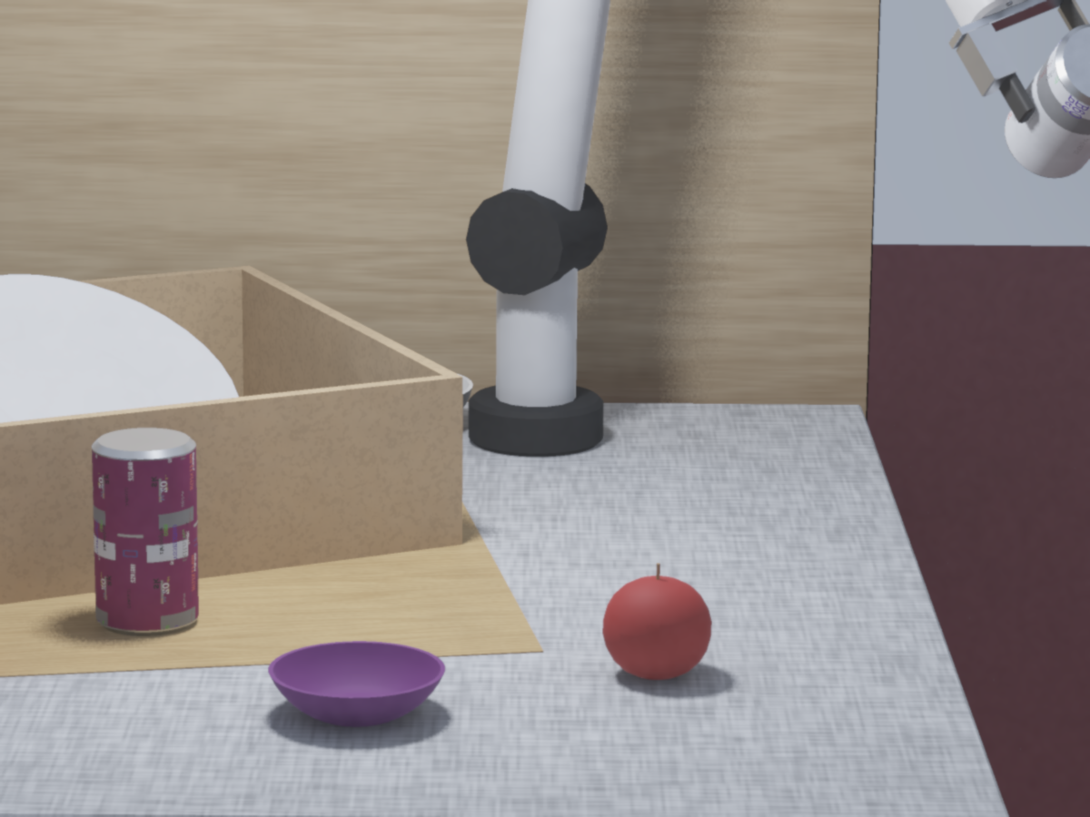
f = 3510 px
Guess how far the bowl @ x=356, y=681 is from the lens. I need it in feet.
=> 7.0
Find the distance between the plate @ x=94, y=352 and the camera. I need it in feet.
=> 8.3
The spot at x=628, y=635 closer than the spot at x=257, y=383? Yes or no?
=> yes
By what amount is the spot at x=261, y=381 deeper than the can @ x=145, y=531? I need it in feet.
=> 1.7
What depth does the camera see the spot at x=758, y=104 at? I need it in feet.
=> 9.3
When you look at this photo, can you tell me which of the two, the spot at x=579, y=231 or the spot at x=946, y=329, is positioned farther away from the camera that took it?
=> spot at x=946, y=329
Check whether the distance from the camera to the spot at x=267, y=151 exceeds 12 feet. Yes or no?
=> no
Say how far the bowl @ x=356, y=681 is from the plate @ x=94, y=352. I need it in feet.
=> 1.6
